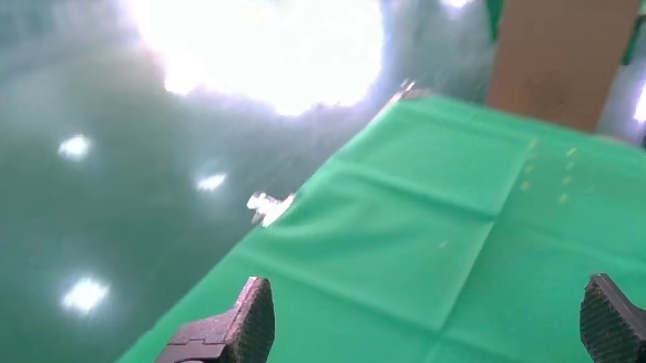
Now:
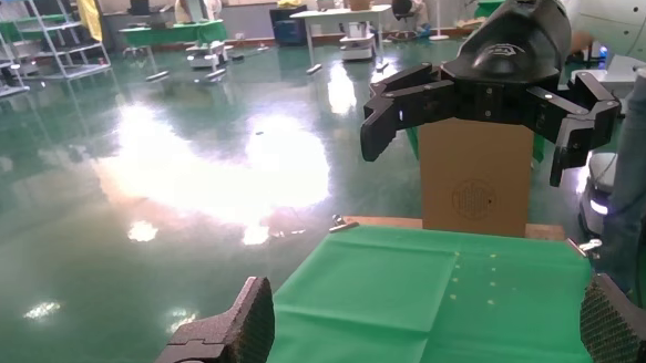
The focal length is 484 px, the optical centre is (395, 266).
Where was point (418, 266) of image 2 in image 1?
[489, 148]
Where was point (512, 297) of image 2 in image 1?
[585, 197]
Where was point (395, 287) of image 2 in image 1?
[463, 165]
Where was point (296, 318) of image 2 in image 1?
[357, 180]
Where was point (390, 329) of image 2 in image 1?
[455, 206]
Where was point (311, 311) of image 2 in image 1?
[375, 175]
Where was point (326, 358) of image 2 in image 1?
[388, 223]
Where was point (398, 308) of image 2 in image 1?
[465, 187]
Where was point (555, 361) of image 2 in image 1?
[623, 268]
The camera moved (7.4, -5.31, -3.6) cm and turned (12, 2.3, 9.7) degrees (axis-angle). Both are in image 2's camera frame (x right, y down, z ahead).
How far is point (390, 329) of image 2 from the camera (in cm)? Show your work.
In image 1: (455, 206)
Lens distortion: small
Corrected for the turn = (455, 206) rotated by (-12, -2.3, -9.7) degrees = (433, 300)
Parallax in x = 433 - 390 = 43 px
Pixels from centre = 433 - 395 = 38 px
Depth = (focal length * move right - pixels from centre * move ahead) / parallax = (484 * 7.4 - 38 * (-3.6)) / 43 = (3581.6 - (-136.8)) / 43 = 3718.4 / 43 = 86.5 cm
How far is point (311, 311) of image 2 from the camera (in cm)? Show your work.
In image 1: (375, 175)
Lens distortion: small
Corrected for the turn = (375, 175) rotated by (-12, -2.3, -9.7) degrees = (350, 283)
Parallax in x = 350 - 311 = 39 px
Pixels from centre = 350 - 395 = -45 px
Depth = (focal length * move right - pixels from centre * move ahead) / parallax = (484 * 7.4 - (-45) * (-3.6)) / 39 = (3581.6 - 162) / 39 = 3419.6 / 39 = 87.7 cm
